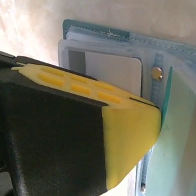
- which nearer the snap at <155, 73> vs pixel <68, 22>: The snap at <155, 73>
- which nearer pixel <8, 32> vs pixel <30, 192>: Pixel <30, 192>
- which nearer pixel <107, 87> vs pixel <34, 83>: Pixel <34, 83>
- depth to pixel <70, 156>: 9 cm
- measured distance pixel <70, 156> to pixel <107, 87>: 4 cm
